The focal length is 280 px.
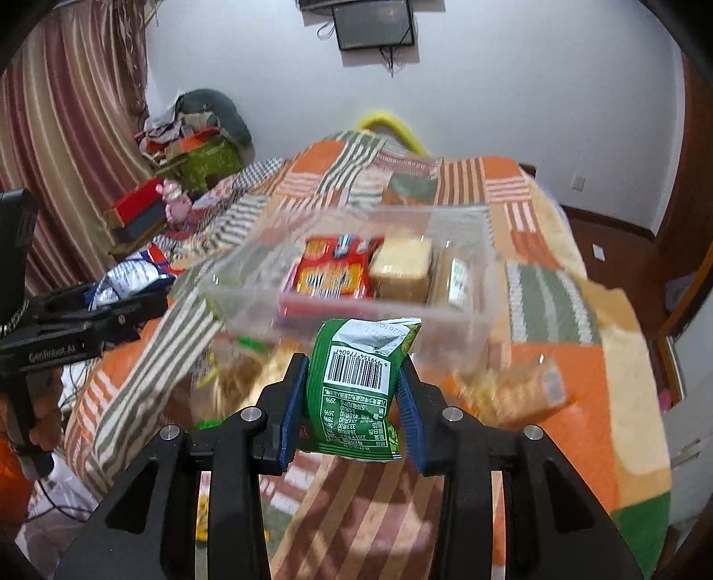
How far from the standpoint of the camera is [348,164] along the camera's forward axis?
0.700 meters

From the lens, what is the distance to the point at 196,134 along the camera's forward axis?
4.199ft

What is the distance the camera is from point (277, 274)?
1.233 feet

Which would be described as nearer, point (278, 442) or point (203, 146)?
point (278, 442)

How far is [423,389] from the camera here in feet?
0.291

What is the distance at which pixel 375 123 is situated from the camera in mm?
1331

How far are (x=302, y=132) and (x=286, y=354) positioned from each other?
168.6 centimetres

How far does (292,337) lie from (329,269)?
0.076 meters

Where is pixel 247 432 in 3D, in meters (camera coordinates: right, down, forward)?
(-0.029, 0.038, 0.067)

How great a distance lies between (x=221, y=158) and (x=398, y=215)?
1521 mm

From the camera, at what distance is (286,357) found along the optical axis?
19.3 centimetres

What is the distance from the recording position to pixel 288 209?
64.6cm

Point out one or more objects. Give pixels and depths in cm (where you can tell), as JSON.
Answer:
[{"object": "red cracker pack", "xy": [332, 267], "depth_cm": 27.6}, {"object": "clear plastic bin", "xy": [454, 312]}]

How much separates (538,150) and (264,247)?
1.612 metres

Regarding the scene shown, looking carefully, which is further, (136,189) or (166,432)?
(136,189)

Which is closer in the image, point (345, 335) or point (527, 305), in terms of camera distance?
point (345, 335)

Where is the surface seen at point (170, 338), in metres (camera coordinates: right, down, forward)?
(-0.246, 0.058, 0.321)

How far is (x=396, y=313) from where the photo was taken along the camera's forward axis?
178 millimetres
